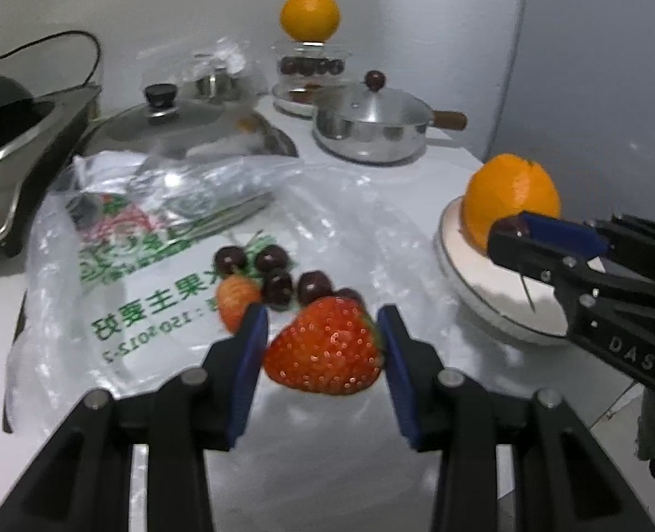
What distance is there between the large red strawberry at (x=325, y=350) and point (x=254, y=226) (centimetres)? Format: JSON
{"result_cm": 22.2}
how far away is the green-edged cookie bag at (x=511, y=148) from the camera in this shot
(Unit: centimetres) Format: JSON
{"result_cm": null}
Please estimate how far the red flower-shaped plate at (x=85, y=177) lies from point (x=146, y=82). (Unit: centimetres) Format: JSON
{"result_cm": null}
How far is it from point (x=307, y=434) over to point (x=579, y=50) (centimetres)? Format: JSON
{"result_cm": 61.5}
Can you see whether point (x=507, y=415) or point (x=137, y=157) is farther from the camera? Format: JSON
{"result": "point (x=137, y=157)"}
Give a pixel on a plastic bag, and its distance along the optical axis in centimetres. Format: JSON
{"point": [146, 271], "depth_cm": 25.8}
